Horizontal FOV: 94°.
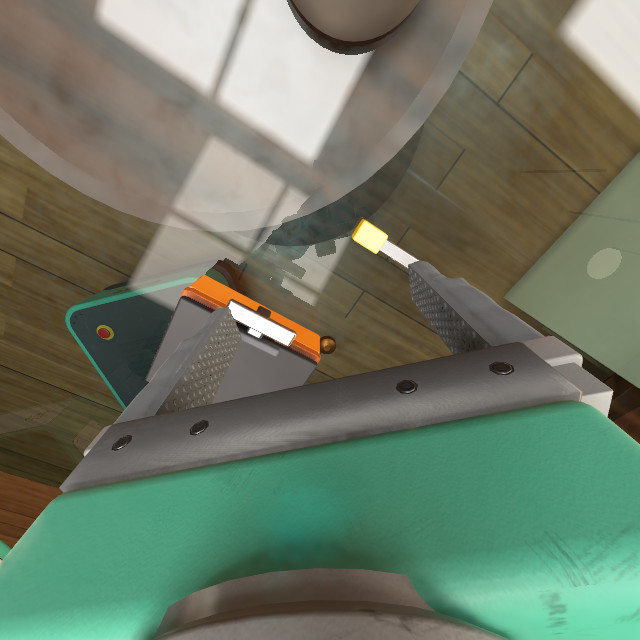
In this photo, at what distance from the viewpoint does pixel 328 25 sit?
0.621ft

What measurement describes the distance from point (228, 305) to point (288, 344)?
0.163 feet

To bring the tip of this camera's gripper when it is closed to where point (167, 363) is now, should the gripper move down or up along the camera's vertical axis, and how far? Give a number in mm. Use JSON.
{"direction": "down", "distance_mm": 30}

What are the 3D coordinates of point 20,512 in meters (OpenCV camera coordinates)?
(-1.660, 1.067, 1.652)

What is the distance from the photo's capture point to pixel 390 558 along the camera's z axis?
39 mm

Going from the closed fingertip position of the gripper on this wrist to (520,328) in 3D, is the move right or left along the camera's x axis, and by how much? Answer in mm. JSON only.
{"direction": "right", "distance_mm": 63}

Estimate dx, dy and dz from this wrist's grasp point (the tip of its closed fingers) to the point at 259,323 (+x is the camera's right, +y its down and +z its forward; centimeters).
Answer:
(-4.2, 1.3, 2.2)

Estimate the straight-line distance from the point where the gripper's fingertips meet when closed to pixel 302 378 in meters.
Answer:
0.092

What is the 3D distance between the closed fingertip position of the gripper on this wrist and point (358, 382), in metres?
0.116

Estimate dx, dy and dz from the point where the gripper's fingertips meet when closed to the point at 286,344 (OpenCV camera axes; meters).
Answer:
(-0.024, 0.028, 0.029)

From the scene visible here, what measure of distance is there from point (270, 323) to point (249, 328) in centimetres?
1.8

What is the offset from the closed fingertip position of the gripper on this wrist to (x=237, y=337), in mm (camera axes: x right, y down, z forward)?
(-52, 21, 3)

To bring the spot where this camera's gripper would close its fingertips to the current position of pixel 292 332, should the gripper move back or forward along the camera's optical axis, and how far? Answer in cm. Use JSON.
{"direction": "forward", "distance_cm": 2.6}

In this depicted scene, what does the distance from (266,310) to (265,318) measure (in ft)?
0.131

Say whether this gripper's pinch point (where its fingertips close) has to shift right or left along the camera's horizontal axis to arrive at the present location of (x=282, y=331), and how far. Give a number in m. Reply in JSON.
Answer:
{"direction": "left", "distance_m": 0.027}

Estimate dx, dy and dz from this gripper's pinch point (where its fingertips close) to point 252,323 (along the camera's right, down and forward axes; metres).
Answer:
(-0.047, 0.013, 0.022)

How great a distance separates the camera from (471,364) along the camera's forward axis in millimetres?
69

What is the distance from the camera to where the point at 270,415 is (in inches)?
2.76

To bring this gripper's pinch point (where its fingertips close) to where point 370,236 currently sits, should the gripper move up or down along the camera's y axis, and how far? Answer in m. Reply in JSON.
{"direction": "up", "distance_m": 0.059}

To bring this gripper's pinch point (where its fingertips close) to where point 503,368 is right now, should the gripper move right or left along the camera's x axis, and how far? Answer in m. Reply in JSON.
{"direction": "right", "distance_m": 0.040}
